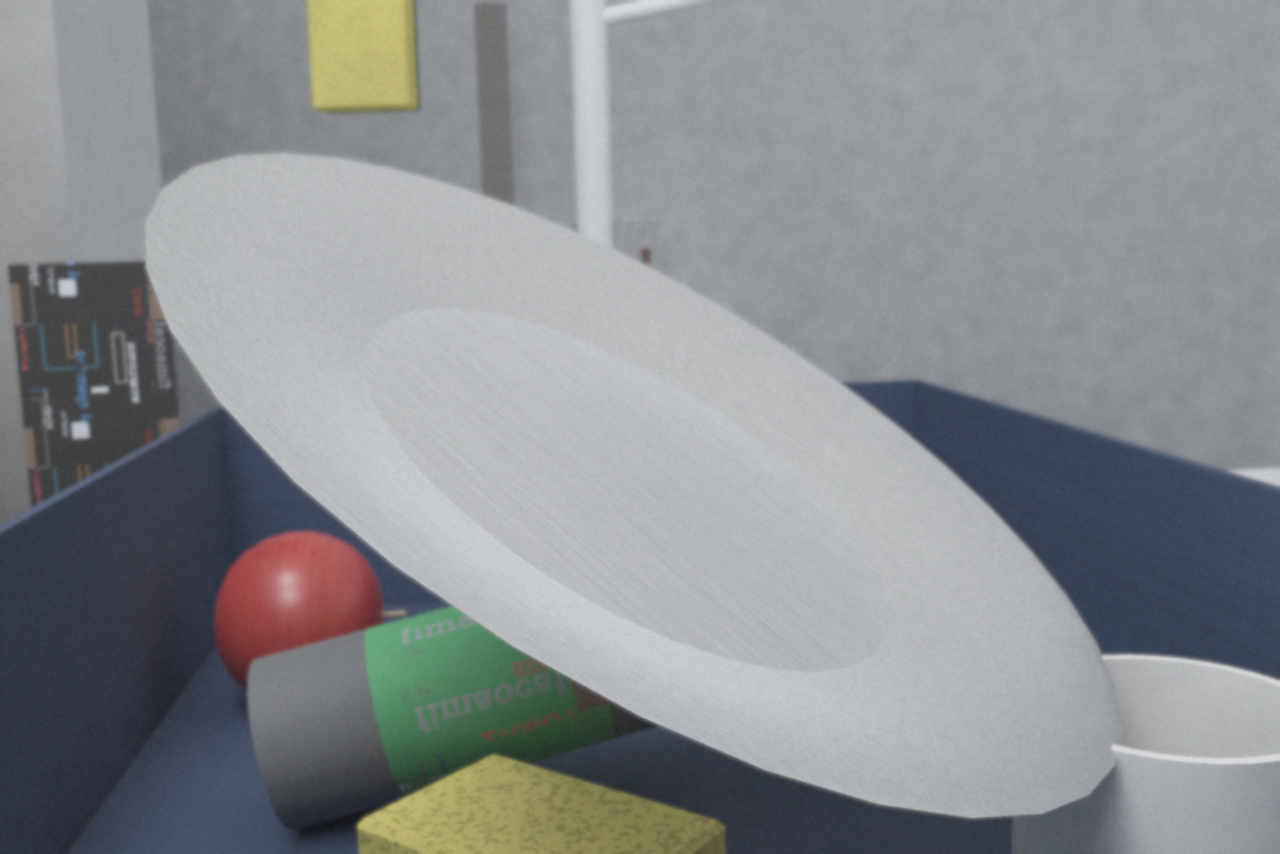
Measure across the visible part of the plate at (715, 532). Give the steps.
Physical size ≈ 24.5 cm
Opposite edges: (151, 210), (1115, 761)
Apparent size = √((1115 - 151)² + (761 - 210)²) = 1110 px
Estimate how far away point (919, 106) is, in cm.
329.6
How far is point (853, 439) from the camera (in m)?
0.411
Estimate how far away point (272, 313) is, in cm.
27.7
